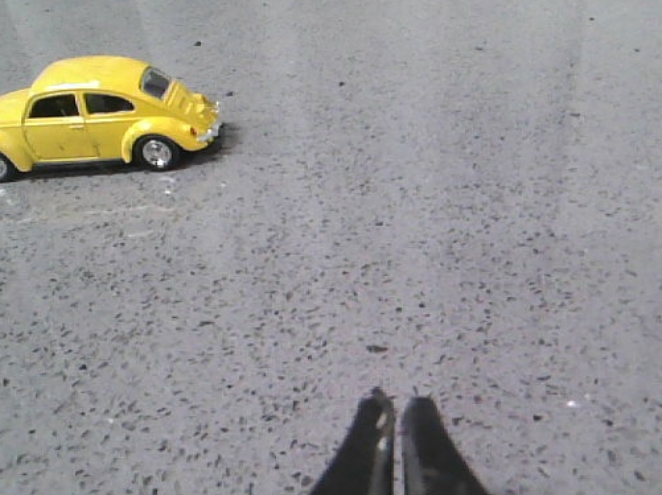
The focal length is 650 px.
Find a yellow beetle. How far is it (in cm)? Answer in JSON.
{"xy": [91, 108], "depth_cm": 27.1}
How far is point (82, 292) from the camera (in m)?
0.22
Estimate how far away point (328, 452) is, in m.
0.16
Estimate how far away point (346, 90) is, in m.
0.35
